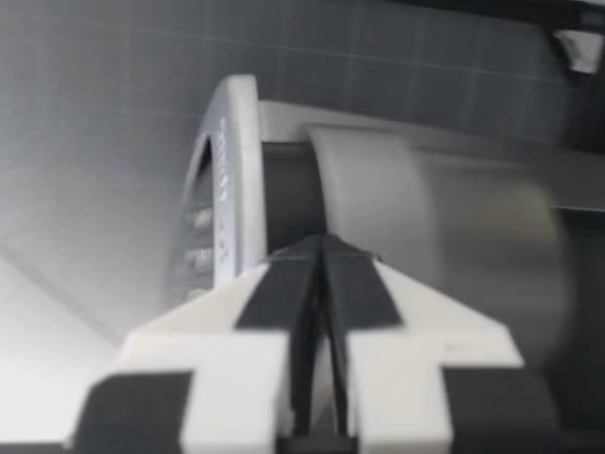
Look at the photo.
range to the spot at (140, 226):
416 millimetres
range the spot at (311, 39) to the spot at (359, 268):
317 millimetres
range the spot at (409, 357) to the spot at (140, 226):
378 millimetres
camera-to-spot at (348, 16) distance:
383 millimetres
direct distance the spot at (184, 55)–the spot at (94, 271):
166 millimetres
